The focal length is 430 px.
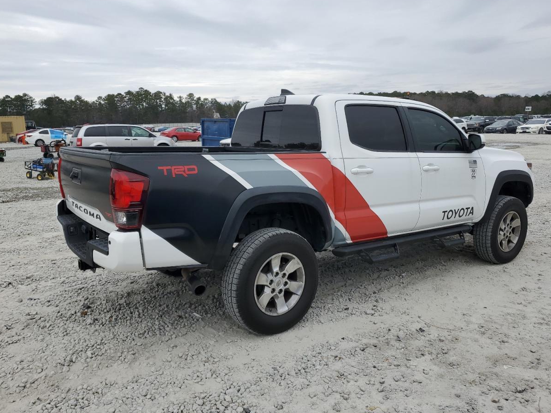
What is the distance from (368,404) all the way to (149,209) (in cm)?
189

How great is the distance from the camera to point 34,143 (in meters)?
36.5

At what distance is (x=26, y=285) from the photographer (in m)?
4.56

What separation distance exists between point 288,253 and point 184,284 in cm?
162

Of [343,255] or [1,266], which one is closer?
[343,255]

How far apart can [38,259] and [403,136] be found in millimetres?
4633

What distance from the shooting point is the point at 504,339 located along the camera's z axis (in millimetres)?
3373

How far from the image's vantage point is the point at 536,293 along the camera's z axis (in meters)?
4.24

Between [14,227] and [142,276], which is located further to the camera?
[14,227]

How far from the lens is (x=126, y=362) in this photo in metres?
3.15

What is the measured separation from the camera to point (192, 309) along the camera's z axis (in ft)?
13.2

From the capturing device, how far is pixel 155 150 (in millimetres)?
4130

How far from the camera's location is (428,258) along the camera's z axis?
5.44 metres

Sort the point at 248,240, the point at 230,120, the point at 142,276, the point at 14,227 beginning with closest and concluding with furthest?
the point at 248,240
the point at 142,276
the point at 14,227
the point at 230,120

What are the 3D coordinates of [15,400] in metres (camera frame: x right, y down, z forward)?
(-1.64, 1.23, 2.72)

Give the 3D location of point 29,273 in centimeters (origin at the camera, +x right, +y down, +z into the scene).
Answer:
(-280, 77, 490)

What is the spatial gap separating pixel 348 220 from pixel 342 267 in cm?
143

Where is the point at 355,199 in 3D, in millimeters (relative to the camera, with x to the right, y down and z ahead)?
(719, -66, 3836)

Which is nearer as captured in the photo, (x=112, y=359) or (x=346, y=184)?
(x=112, y=359)

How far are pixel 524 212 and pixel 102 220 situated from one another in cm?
484

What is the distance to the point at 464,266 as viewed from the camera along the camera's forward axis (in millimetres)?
5105

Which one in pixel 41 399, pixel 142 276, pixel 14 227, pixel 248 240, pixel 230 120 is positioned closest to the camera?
pixel 41 399

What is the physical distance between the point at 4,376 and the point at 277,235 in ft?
7.02
